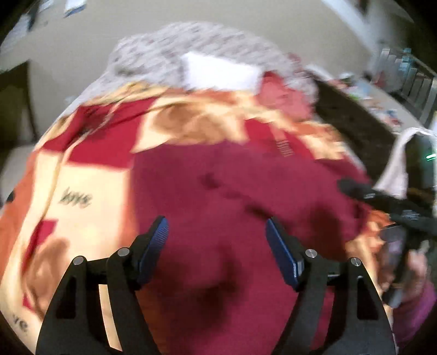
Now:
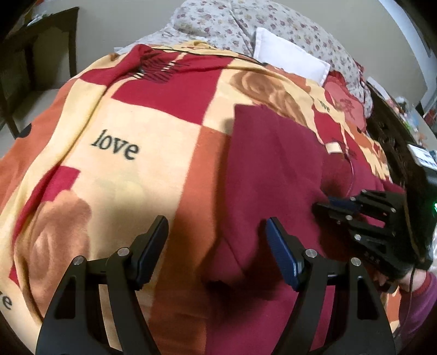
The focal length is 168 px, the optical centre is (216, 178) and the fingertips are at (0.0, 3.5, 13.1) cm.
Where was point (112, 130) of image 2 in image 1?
[71, 188]
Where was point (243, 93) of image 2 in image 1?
[163, 131]
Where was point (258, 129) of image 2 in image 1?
[161, 165]
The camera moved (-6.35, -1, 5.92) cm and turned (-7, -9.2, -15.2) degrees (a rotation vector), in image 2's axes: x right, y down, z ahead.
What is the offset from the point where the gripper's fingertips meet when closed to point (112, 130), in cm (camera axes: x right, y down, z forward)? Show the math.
In image 1: (71, 188)
Lens distortion: too large to triangulate
Estimated depth ~ 14.7 cm
Right of the camera ~ -10.9 cm
Down from the camera ~ -5.1 cm
From the fingertips = (right, down, depth) - fingertips = (-10.9, -5.1, 14.7) - (0.0, 3.5, 13.1) = (-10.9, -8.6, 1.6) cm
Would closing now pinch that exact spot? no
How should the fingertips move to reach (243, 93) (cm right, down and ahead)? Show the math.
In image 1: (163, 131)
Lens distortion: too large to triangulate
Estimated depth ~ 24.7 cm
Right of the camera ~ 4.4 cm
Down from the camera ~ -13.9 cm
From the fingertips = (right, down, depth) - fingertips = (4.4, -13.9, 24.7) - (0.0, 3.5, 13.1) = (4.4, -17.4, 11.6) cm
Would closing now pinch that exact spot? no
